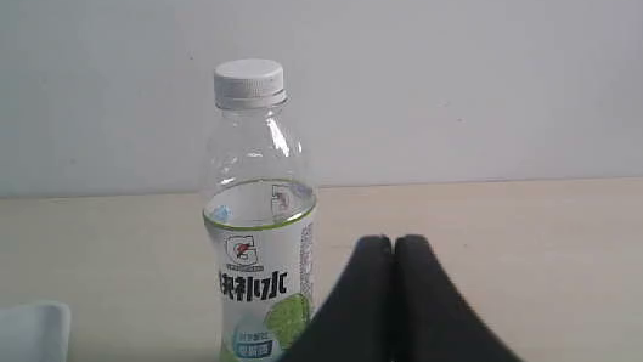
end effector to the white bottle cap axial - 23 cm
the label along-axis offset from the fingertips - 20 cm
planar TCP move to the label - 7 cm left and 15 cm down
end effector lateral offset to the white bottle cap - 8 cm left
